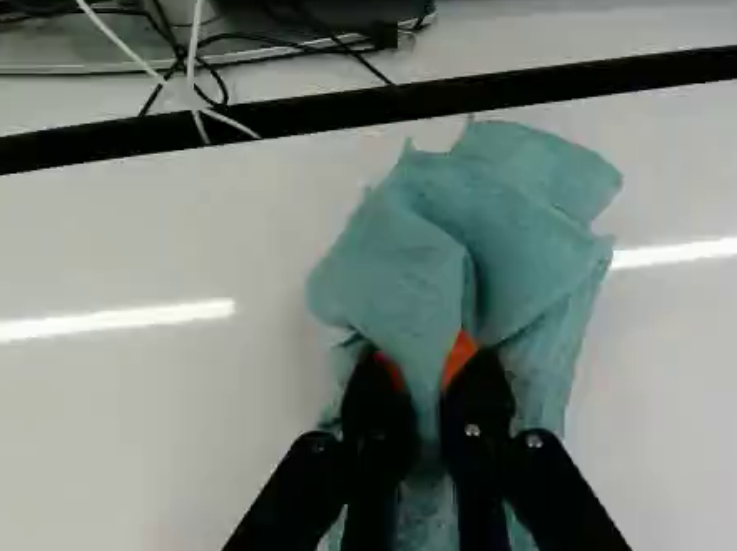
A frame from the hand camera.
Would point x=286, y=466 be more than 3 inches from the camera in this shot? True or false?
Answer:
True
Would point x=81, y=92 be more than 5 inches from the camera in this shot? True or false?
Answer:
True
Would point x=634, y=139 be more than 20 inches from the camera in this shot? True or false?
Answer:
False
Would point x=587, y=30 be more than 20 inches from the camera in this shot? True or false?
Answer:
False
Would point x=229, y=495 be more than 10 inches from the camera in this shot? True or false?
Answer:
False
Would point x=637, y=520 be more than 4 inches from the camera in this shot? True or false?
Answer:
True
